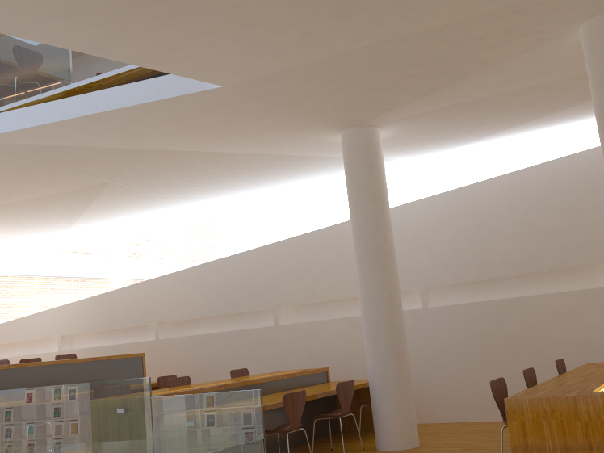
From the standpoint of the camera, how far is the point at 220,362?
10.4 metres

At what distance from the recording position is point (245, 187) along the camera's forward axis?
32.2ft

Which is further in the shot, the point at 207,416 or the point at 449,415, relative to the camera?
the point at 449,415

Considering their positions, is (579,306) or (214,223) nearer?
(579,306)

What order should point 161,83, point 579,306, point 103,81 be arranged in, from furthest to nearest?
1. point 579,306
2. point 103,81
3. point 161,83

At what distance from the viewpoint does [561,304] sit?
319 inches

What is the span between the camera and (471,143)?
849 centimetres

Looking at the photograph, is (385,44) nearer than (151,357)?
Yes

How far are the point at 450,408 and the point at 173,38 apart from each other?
18.9ft

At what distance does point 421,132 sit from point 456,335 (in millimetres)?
2550

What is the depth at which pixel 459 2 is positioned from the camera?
4.71m

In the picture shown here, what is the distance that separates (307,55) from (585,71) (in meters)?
2.62

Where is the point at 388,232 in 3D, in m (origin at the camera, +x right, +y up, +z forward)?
(0.89, -0.06, 7.35)

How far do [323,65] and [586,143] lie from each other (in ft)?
13.1

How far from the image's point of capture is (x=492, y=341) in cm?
845

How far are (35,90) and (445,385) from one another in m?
5.71

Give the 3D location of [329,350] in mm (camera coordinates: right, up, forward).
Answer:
(369, -1638, 9533)

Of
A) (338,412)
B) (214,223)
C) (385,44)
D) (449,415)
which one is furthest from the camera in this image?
(214,223)

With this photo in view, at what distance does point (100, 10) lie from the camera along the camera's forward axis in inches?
168

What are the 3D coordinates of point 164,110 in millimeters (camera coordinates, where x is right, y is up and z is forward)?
(-1292, 1091, 6684)

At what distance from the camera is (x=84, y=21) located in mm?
4381

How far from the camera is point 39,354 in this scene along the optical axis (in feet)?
40.7

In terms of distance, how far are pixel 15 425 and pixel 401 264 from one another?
482 centimetres
